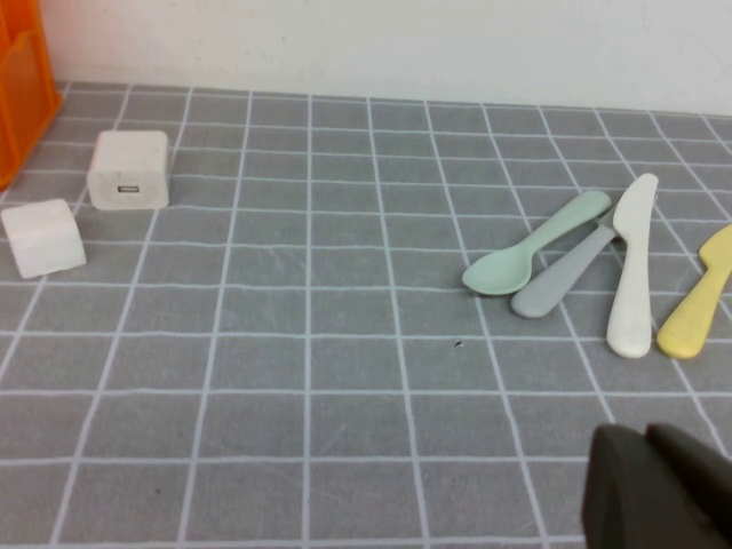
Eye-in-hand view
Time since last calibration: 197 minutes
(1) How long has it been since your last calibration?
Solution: 197 minutes.
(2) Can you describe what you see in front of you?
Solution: I see a grey surface with a grid of light lines, some colourful utensils on the right, two white blocky objects on the left, and part of something orange at the left edge.
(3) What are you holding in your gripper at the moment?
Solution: Nothing that I can see.
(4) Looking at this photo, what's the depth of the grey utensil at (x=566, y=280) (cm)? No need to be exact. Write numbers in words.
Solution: Forty-six centimetres.
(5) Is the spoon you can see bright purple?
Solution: No, the spoon is a pale mint green.
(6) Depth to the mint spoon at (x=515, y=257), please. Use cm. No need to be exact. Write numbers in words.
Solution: Forty-eight centimetres.
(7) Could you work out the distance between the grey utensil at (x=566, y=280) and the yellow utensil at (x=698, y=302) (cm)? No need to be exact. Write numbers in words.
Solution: Nine centimetres.
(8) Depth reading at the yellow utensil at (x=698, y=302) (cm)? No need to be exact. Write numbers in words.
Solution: Forty-seven centimetres.
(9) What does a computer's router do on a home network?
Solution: A router passes data between the devices on a home network and the internet.
